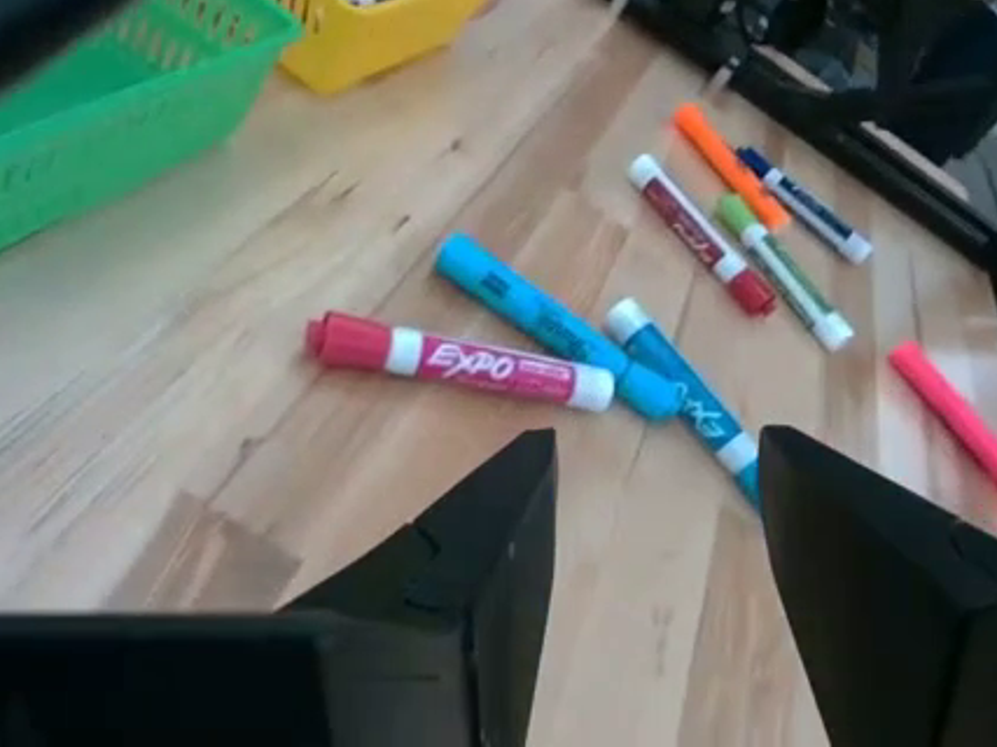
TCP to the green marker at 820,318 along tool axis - 0.330 metres.
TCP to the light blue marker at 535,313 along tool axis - 0.209 metres.
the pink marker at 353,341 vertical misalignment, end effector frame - Down by 0.038 metres.
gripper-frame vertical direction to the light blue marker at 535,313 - Down.
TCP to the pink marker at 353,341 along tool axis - 0.151 metres.
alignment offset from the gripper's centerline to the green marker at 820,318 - Right by 0.122 metres, down by 0.089 metres.
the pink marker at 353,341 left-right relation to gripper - Left.
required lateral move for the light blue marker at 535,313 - Left.
